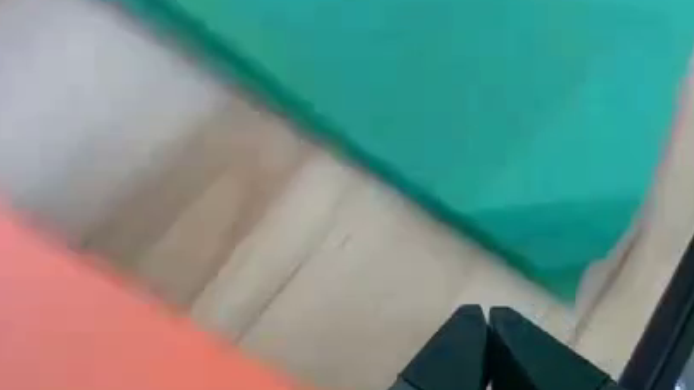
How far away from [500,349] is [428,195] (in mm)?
44

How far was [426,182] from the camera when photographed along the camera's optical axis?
117 millimetres

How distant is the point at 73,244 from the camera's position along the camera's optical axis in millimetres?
96

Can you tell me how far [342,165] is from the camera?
0.368ft

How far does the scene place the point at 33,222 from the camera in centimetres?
9.4

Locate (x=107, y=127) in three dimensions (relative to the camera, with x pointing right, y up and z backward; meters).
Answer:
(-0.039, 0.011, -0.099)

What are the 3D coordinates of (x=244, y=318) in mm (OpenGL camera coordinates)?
(-18, -23, -104)

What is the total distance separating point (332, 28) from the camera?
11.2 centimetres

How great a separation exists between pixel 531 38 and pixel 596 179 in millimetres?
39

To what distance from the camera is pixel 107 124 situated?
99 mm

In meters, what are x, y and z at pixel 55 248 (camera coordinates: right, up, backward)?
(-0.045, -0.009, -0.095)

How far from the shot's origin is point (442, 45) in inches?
4.73

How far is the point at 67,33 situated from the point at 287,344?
64 mm

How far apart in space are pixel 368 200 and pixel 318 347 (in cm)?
3.1

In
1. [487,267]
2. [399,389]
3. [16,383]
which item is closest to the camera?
[399,389]

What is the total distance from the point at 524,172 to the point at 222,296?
7.2cm

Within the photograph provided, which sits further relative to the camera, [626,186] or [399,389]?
[626,186]

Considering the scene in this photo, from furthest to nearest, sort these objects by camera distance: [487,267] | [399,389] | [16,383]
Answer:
[487,267] > [16,383] > [399,389]

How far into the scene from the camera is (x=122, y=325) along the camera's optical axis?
9.6 centimetres

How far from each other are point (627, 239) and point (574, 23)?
0.057 metres

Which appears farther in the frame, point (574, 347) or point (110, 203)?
point (574, 347)

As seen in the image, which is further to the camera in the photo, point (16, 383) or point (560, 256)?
point (560, 256)

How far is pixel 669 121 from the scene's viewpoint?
0.471 ft
